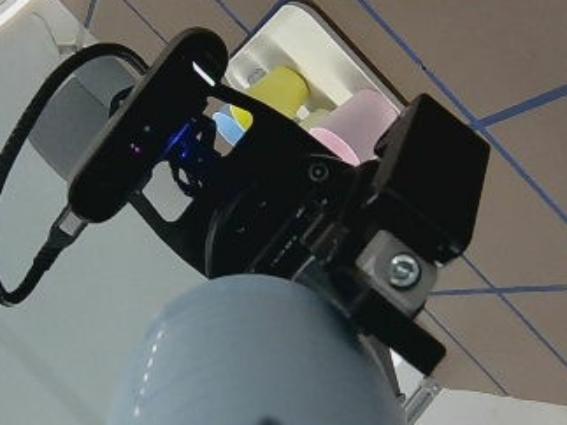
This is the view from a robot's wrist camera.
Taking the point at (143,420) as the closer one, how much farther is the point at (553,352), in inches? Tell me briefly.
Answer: Estimated 40 in.
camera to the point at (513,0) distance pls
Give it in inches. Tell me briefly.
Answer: About 28 in from the camera.
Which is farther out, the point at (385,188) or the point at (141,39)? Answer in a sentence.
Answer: The point at (141,39) lies farther out.
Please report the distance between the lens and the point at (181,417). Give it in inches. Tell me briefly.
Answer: Estimated at 6 in.
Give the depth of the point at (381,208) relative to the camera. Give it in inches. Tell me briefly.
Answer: Approximately 9 in.
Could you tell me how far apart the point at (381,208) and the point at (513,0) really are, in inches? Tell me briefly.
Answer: Close to 22 in.
